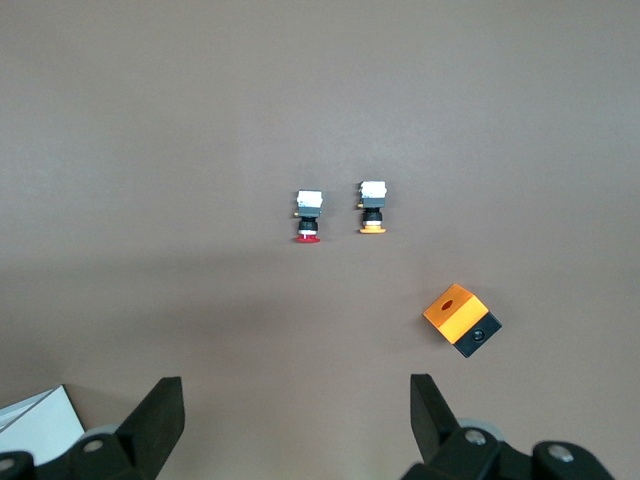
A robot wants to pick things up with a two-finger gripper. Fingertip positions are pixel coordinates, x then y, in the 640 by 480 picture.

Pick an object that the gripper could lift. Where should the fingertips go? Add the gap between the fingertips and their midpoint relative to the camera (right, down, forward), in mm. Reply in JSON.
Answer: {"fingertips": [[440, 341], [485, 300]], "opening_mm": 90, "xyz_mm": [210, 119, 577]}

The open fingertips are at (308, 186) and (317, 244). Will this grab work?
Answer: Yes

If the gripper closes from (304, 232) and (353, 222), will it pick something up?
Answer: No

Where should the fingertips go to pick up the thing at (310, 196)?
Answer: [[292, 216], [325, 216]]

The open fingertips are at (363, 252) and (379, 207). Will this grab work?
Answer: No

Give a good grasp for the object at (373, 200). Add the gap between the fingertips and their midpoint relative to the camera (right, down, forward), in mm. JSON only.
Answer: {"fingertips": [[352, 207], [388, 207]], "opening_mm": 56, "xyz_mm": [73, -52, 589]}

